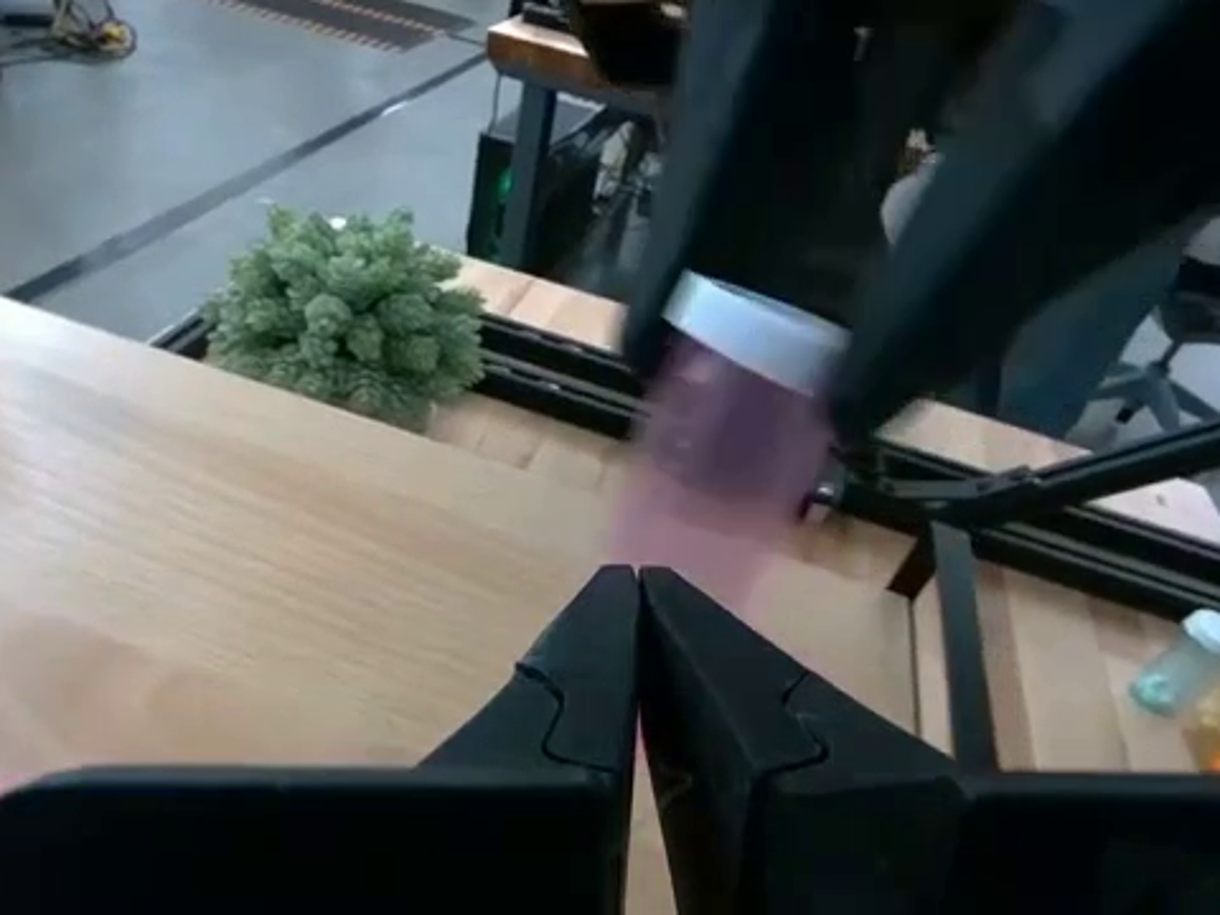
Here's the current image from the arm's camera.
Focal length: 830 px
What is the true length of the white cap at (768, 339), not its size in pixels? 2.4 cm
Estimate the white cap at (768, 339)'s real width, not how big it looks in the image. 1.0 cm
